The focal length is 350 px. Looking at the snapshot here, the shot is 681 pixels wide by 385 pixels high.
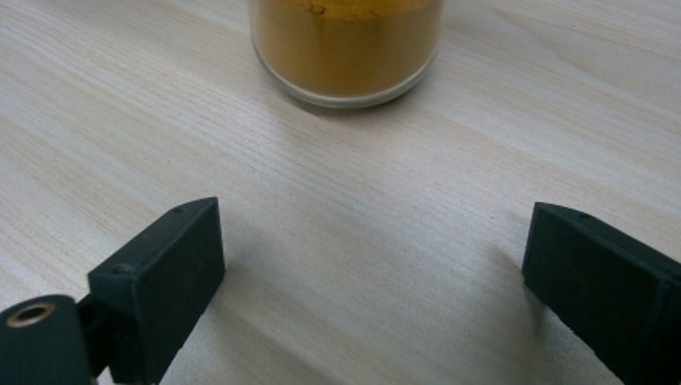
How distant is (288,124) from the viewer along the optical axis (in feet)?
0.434

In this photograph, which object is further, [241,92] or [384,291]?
[241,92]

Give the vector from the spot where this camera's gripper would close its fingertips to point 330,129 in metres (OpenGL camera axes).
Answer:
(-0.013, 0.030, -0.020)

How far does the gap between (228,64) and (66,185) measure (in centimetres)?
7.6

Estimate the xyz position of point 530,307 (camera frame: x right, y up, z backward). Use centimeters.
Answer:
(5.7, -3.4, -10.3)

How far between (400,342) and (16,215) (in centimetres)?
13.1

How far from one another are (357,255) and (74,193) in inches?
3.93

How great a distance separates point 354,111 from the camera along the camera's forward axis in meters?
0.140

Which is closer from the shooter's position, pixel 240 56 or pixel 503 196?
pixel 503 196

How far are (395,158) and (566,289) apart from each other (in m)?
0.068

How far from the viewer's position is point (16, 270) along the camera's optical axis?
0.353ft

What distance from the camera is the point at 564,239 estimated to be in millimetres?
76

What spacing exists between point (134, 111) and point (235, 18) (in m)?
0.066

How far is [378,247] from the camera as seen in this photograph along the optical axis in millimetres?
111

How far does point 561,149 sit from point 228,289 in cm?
12.7

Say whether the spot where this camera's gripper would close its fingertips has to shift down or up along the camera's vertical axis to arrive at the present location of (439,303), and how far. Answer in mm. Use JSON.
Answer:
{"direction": "down", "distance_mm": 27}

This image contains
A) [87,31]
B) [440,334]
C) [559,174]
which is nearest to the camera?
[440,334]

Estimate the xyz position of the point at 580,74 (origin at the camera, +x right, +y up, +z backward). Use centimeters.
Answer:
(10.3, 5.1, -14.9)

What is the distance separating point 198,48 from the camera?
0.505ft

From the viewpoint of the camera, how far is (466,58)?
151 millimetres

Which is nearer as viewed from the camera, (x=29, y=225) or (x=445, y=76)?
(x=29, y=225)

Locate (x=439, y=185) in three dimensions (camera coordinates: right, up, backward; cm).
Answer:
(3.5, 0.2, -12.3)

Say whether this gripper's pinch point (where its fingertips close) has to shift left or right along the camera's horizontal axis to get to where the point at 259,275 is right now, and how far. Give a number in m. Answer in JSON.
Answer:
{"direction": "left", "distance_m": 0.034}

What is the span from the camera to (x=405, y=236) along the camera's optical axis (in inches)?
4.45

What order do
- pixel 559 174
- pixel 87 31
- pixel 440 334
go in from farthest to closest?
pixel 87 31 > pixel 559 174 > pixel 440 334

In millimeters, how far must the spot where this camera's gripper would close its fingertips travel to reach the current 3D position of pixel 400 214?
12

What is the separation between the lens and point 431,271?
10.8 cm
